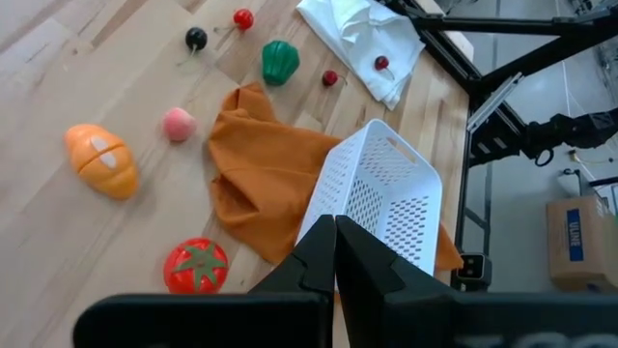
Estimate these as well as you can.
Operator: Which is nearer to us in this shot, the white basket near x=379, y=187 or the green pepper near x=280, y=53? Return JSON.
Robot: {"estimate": "green pepper"}
